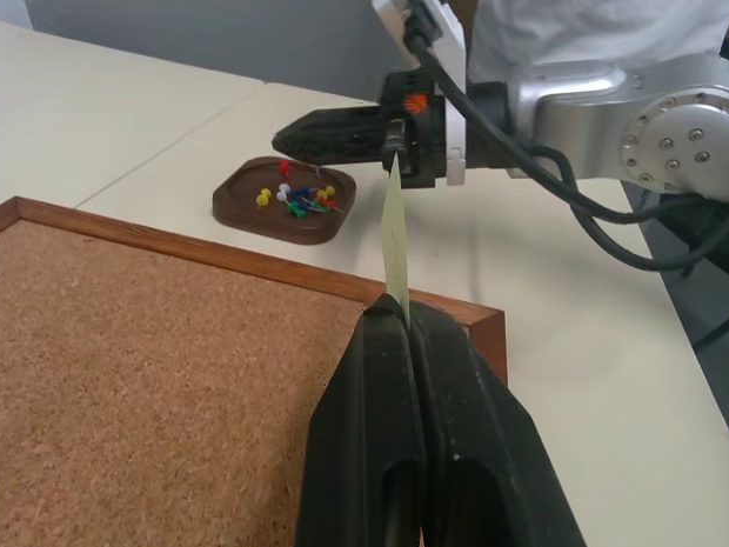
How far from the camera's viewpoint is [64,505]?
146mm

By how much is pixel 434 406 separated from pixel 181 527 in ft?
0.410

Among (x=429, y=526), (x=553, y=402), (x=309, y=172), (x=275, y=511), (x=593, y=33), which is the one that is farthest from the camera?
(x=593, y=33)

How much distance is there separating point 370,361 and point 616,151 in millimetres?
219

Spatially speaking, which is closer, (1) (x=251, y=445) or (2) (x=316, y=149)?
(1) (x=251, y=445)

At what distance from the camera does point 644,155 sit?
227mm

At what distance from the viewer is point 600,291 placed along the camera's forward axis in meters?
0.293

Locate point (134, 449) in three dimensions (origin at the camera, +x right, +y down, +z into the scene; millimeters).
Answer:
(-82, 63, 164)

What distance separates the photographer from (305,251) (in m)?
0.293

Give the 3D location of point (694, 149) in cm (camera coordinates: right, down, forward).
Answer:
(15.4, -5.8, 21.4)

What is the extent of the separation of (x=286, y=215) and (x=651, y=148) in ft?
0.683

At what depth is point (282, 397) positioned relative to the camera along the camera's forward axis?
191 mm

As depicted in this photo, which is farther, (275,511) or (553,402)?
(553,402)

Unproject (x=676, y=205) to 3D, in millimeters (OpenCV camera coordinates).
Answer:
(155, -34, 229)

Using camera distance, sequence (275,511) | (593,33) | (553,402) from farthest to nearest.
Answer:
1. (593,33)
2. (553,402)
3. (275,511)

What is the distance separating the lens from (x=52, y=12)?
0.694 m

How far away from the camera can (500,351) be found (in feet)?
0.747

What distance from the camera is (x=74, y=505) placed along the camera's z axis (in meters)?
0.147

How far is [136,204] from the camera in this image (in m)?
0.312

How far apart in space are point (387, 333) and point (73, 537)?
13.2 centimetres

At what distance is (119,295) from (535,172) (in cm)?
20.7

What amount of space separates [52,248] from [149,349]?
98 mm

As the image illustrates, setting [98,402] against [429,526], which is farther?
[98,402]
